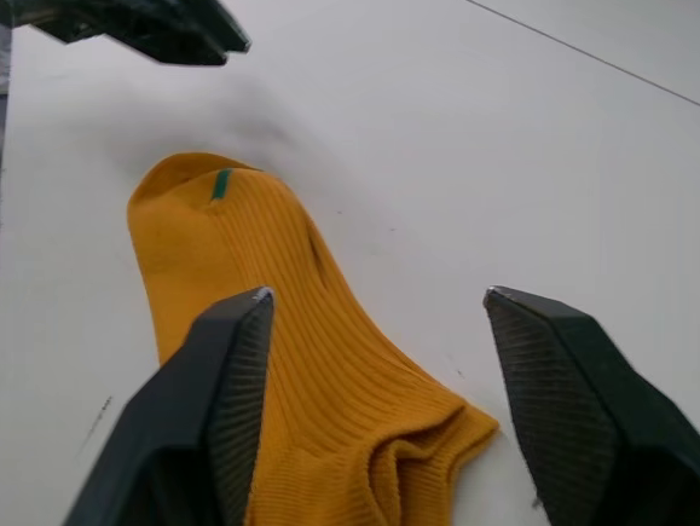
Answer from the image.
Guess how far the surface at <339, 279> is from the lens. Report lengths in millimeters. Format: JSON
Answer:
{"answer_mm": 187}
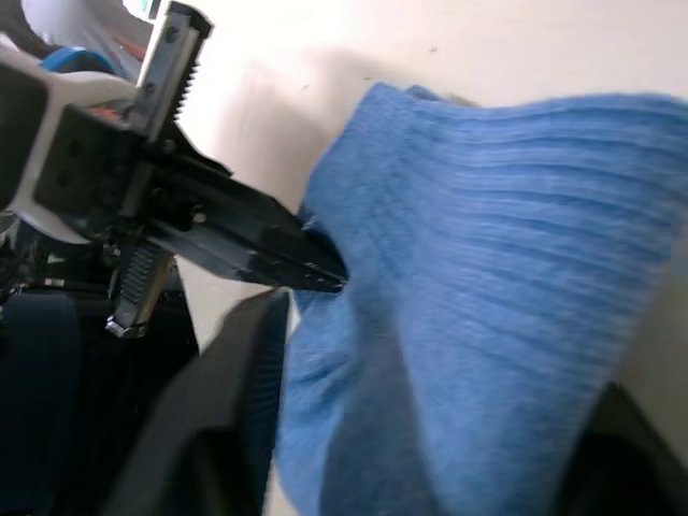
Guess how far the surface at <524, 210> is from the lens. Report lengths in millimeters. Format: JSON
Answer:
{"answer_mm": 66}
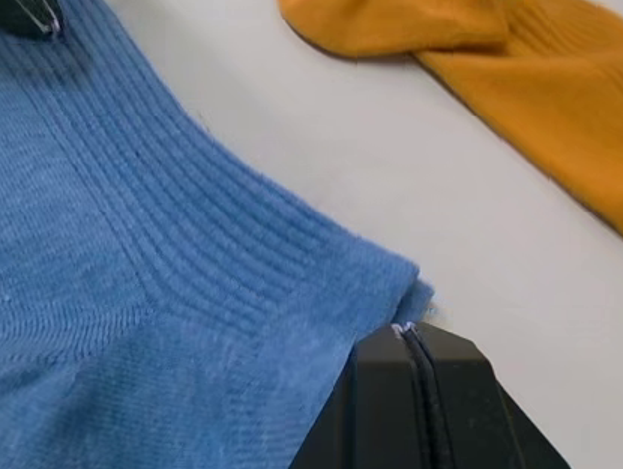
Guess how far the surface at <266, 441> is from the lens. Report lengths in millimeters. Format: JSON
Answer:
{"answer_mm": 115}
